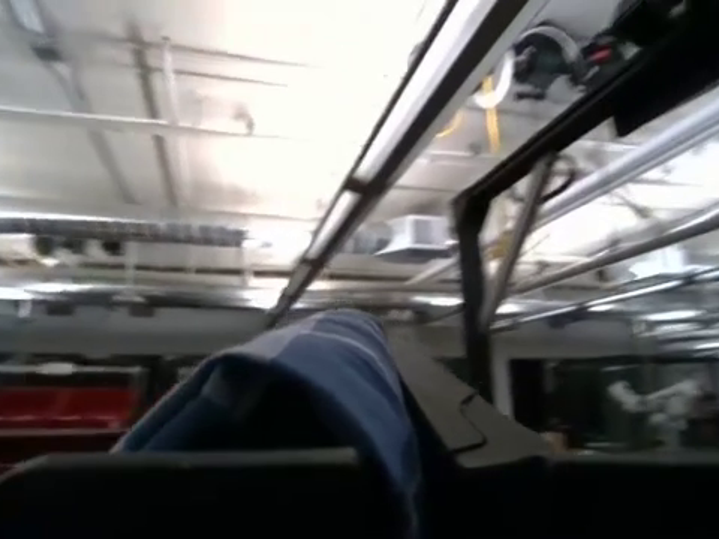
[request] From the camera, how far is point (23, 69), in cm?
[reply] 232.1 centimetres.
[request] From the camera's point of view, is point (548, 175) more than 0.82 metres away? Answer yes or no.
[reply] No.
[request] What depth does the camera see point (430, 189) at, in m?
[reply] 3.658 metres.
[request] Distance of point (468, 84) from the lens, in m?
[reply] 1.263 metres.
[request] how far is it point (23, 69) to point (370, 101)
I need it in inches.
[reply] 69.5 inches.
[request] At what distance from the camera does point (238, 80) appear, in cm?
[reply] 247.1 centimetres.
